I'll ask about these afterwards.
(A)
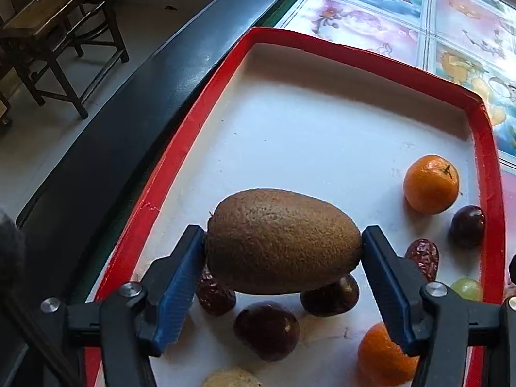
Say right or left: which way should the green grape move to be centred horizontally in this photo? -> left
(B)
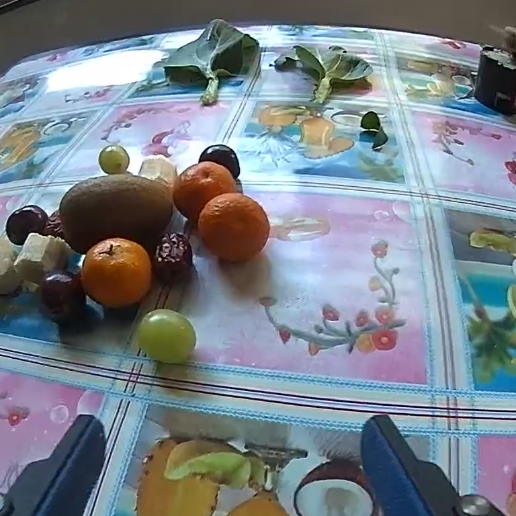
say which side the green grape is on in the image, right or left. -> left
